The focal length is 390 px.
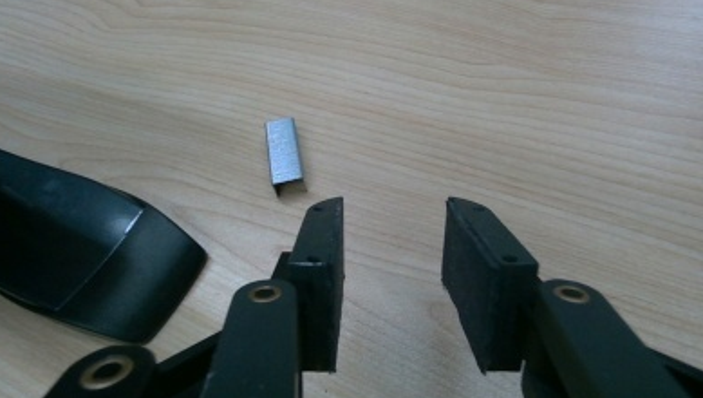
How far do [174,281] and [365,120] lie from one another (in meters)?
0.104

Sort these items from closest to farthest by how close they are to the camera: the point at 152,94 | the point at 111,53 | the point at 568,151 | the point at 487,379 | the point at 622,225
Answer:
1. the point at 487,379
2. the point at 622,225
3. the point at 568,151
4. the point at 152,94
5. the point at 111,53

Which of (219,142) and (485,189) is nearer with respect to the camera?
(485,189)

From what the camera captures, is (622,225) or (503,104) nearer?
(622,225)

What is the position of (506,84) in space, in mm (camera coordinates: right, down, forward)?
(75, -55, 187)

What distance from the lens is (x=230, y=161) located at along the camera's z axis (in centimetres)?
17.6

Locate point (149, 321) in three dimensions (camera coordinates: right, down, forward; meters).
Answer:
(-0.068, 0.041, 0.133)

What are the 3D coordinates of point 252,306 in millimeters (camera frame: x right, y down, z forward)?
(-16, 18, 65)

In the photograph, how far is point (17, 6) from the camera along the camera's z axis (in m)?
0.269

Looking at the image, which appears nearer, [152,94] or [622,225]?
[622,225]

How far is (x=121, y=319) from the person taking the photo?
130 millimetres

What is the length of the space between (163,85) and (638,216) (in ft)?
0.743

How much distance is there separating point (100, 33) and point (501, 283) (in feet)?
0.901

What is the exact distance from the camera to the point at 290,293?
6.8cm

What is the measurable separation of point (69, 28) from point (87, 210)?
168mm

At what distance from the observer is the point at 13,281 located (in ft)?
0.445

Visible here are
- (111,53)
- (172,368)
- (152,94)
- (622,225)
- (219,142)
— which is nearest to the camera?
(172,368)

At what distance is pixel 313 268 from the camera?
72mm

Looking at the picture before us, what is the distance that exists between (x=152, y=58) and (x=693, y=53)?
0.281 m

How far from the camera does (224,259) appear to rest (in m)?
0.149

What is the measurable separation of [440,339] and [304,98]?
127 millimetres

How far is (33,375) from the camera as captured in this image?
0.132m

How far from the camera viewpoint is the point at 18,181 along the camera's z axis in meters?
0.160
